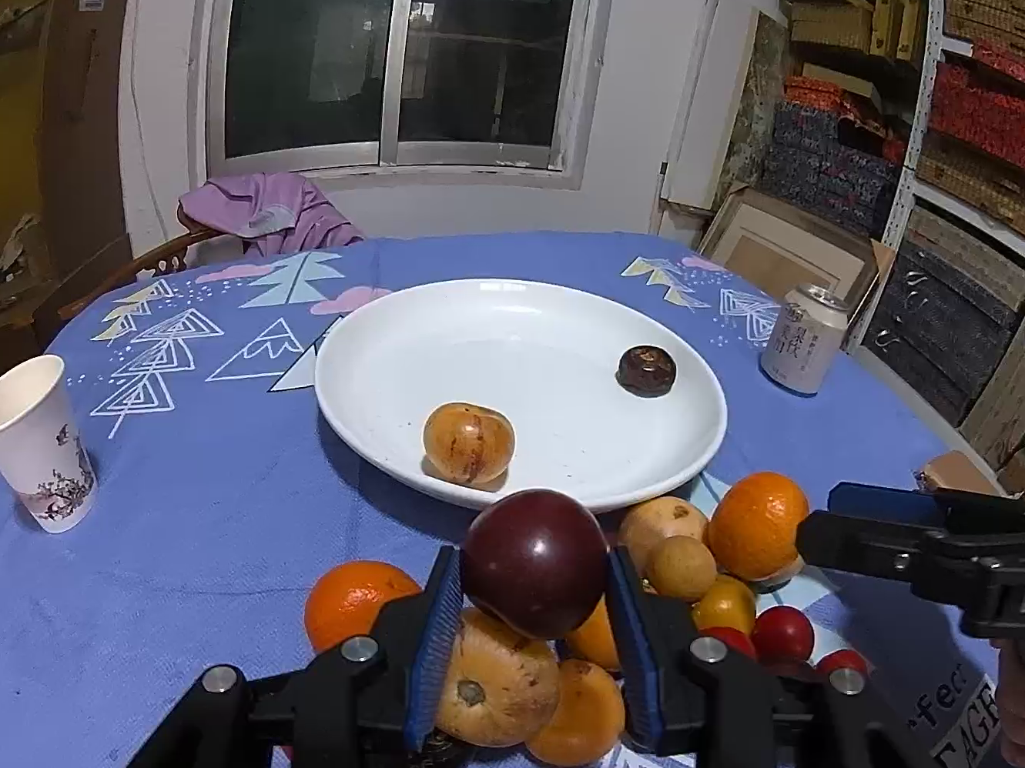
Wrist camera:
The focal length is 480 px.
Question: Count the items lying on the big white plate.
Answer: There are two items on the plate.

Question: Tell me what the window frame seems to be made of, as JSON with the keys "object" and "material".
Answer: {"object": "window frame", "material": "metal"}

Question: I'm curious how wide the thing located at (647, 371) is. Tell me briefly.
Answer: Maybe 4.0 centimeters.

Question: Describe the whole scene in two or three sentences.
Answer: A gripper holds a dark red, round fruit above a table covered with a blue patterned cloth. A large white dish, a paper cup, a drink can and a pile of fruit-like items are on the table. Behind it are a window, a chair with purple fabric over it, and shelves stacked with boxes.

